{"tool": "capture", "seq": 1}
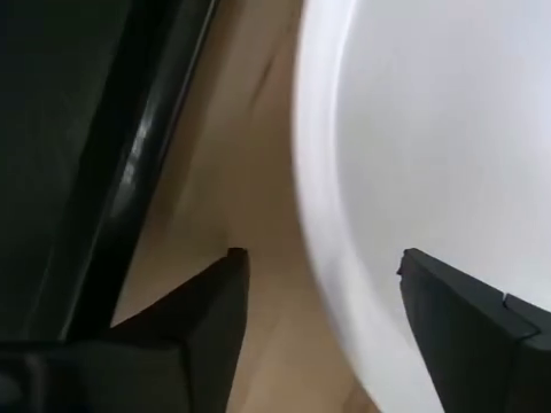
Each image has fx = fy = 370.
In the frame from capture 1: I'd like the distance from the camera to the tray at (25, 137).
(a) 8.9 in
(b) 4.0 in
(b) 4.0 in
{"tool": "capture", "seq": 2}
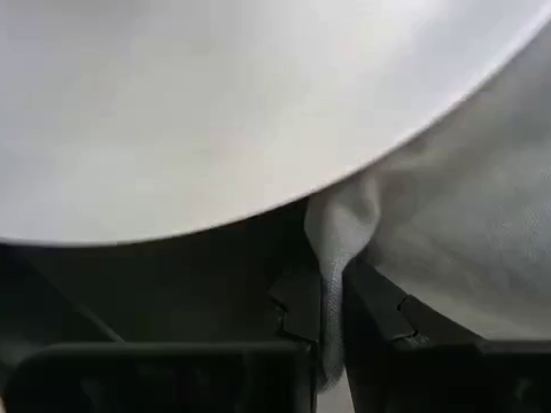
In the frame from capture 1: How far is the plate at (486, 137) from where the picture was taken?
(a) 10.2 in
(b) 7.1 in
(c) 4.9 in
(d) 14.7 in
(c) 4.9 in
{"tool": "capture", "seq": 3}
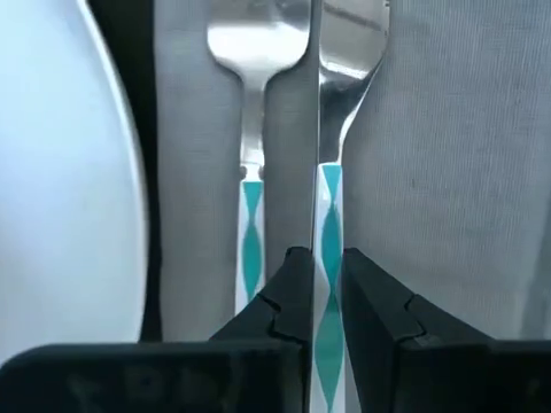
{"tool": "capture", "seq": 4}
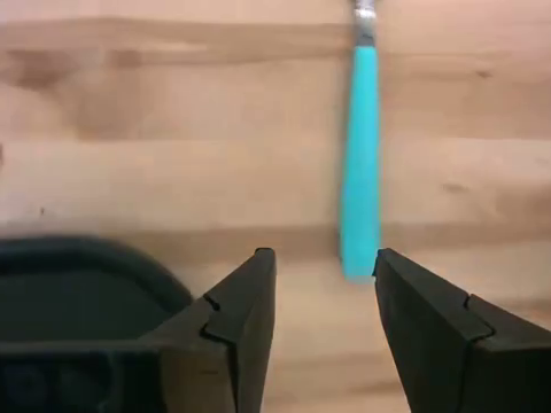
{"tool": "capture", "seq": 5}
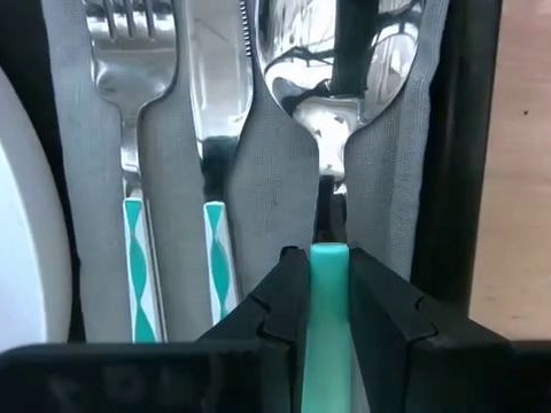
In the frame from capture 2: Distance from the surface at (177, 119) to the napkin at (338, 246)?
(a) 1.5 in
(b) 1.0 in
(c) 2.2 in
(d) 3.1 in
(c) 2.2 in
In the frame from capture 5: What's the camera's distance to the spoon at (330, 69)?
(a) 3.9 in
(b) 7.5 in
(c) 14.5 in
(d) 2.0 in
(a) 3.9 in
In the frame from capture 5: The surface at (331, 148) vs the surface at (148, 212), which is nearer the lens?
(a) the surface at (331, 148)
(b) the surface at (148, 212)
(a) the surface at (331, 148)
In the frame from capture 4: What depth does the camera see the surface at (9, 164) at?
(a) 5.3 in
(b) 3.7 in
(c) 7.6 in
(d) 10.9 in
(c) 7.6 in
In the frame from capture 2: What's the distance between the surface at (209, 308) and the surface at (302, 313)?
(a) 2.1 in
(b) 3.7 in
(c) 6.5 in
(a) 2.1 in
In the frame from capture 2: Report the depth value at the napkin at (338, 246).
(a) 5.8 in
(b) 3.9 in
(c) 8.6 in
(b) 3.9 in
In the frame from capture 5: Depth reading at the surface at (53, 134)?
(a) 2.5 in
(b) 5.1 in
(b) 5.1 in
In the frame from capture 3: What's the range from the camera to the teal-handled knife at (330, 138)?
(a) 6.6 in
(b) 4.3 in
(b) 4.3 in
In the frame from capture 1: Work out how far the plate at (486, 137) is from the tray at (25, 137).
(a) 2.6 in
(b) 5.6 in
(b) 5.6 in
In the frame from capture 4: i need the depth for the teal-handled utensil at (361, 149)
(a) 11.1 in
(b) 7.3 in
(b) 7.3 in
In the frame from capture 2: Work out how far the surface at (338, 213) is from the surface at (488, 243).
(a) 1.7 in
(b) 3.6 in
(a) 1.7 in
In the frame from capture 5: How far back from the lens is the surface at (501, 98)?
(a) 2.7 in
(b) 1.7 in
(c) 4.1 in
(c) 4.1 in
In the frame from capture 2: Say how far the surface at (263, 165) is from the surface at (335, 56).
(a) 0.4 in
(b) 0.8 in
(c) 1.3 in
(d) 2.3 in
(c) 1.3 in
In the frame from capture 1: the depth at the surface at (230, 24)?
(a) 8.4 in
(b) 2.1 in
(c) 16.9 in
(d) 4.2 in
(d) 4.2 in
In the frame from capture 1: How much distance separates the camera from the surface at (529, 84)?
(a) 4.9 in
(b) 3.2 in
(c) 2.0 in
(a) 4.9 in
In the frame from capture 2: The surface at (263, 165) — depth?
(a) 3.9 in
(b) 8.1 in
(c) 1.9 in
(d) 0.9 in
(a) 3.9 in
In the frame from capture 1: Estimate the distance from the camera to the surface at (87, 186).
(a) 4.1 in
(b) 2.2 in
(a) 4.1 in
